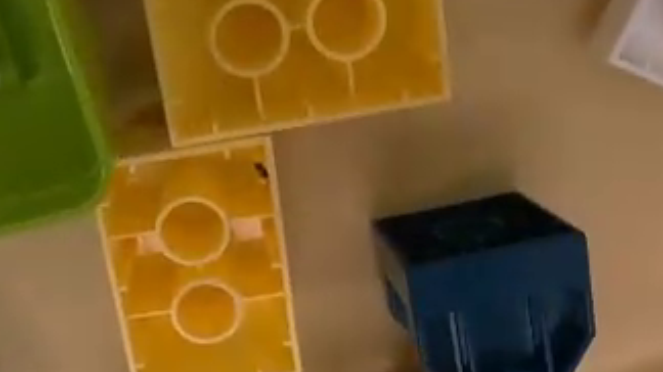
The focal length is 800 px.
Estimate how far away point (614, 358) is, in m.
0.181
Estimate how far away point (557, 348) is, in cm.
14.2
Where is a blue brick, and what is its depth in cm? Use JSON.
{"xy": [488, 276], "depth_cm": 13.8}
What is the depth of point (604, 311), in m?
0.177
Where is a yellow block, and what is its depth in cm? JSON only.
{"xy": [307, 25], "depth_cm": 13.1}
